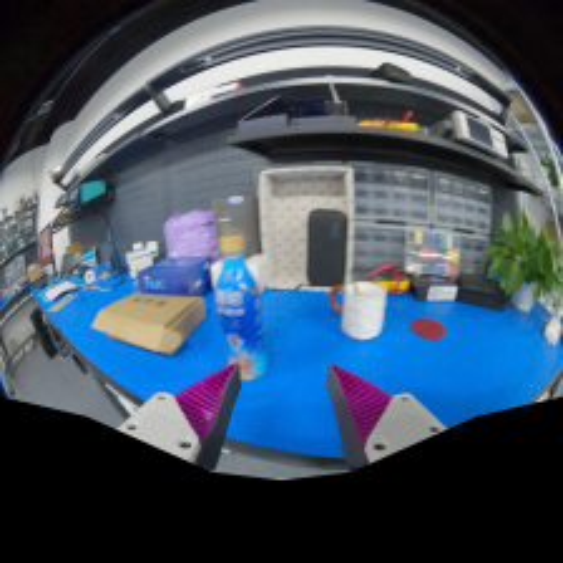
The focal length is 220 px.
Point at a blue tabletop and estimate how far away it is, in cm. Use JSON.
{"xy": [453, 353], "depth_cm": 27.1}
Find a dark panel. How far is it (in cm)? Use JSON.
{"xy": [312, 240], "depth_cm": 56.2}
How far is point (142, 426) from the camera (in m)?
0.059
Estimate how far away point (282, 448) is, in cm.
17.5
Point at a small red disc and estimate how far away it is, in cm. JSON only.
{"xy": [428, 327], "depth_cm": 35.5}
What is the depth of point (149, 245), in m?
1.032
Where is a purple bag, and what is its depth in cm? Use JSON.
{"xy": [189, 237], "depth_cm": 71.3}
